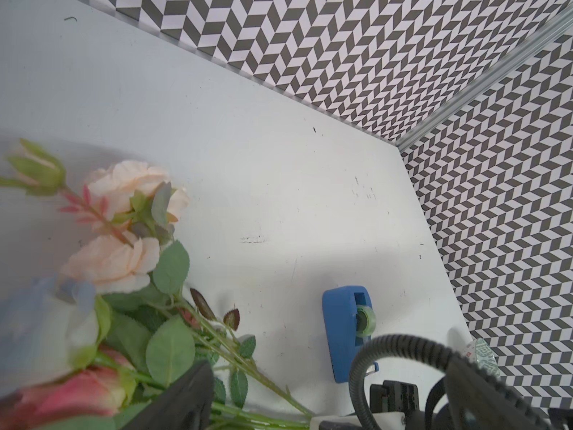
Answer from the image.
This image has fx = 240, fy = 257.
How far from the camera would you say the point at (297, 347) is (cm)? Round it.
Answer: Its depth is about 31 cm.
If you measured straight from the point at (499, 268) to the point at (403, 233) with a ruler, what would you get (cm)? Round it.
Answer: Roughly 29 cm.
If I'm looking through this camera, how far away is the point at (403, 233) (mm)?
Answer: I'd say 605 mm.
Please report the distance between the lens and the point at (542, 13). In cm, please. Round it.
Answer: Estimated at 51 cm.
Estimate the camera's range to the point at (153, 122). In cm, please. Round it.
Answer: 32 cm from the camera.
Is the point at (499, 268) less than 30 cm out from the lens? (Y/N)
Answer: N.
